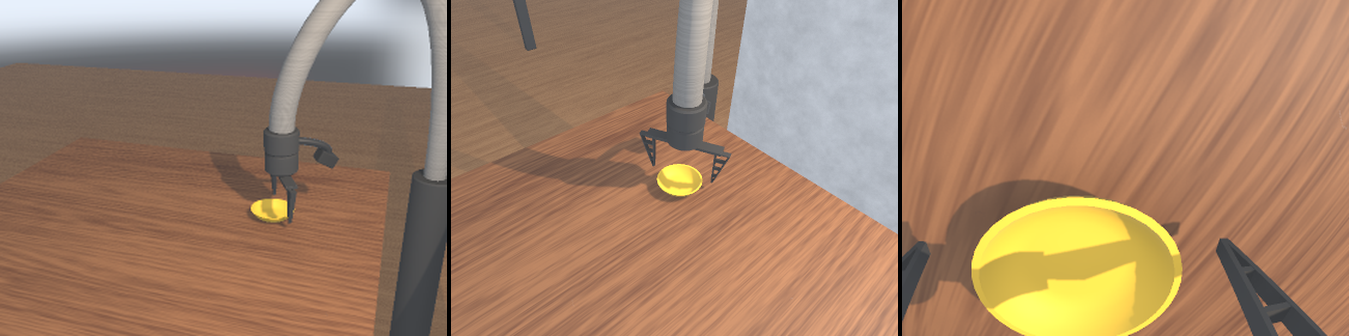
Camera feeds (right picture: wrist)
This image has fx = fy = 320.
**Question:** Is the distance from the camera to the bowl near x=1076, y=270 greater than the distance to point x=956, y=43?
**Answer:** yes

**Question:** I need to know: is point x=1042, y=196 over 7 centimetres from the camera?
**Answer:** yes

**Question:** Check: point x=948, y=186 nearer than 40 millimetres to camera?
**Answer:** no

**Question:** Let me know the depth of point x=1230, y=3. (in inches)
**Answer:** 3.7 inches

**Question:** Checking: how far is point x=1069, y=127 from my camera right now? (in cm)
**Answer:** 10.4 centimetres

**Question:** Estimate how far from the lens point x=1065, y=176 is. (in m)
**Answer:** 0.112 metres

